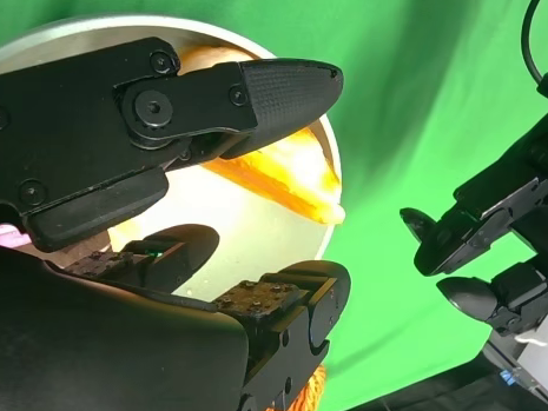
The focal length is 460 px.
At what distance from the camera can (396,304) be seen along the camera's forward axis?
0.497 meters

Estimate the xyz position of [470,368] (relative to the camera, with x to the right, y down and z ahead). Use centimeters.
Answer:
(45.6, 37.8, 106.0)

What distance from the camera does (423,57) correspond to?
334mm

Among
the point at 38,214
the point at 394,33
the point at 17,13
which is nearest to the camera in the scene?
the point at 38,214

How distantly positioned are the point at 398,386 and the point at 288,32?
1.689ft

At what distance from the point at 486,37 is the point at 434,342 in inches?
15.18

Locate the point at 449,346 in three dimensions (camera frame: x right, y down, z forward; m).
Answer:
(0.237, 0.192, 0.618)

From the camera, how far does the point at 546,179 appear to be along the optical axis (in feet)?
0.781

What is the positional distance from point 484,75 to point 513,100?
53 mm

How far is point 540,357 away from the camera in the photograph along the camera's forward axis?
95.43 inches

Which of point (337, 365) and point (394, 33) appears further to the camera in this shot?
point (337, 365)

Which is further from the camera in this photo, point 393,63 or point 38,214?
point 393,63

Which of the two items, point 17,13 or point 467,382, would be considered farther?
point 467,382

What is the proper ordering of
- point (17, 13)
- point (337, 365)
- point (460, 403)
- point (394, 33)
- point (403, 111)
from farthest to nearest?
point (460, 403) > point (337, 365) > point (403, 111) > point (394, 33) > point (17, 13)

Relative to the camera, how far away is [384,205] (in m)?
0.402

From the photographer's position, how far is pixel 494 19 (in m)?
0.346

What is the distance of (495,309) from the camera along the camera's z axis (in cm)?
26.5

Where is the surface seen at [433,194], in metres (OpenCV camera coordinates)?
(0.145, -0.009, 0.425)

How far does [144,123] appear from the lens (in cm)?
7.7

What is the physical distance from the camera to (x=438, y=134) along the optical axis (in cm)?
38.6

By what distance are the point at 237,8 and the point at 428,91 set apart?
6.74 inches

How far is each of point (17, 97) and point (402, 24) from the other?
0.951ft

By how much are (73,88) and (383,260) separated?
0.400 m
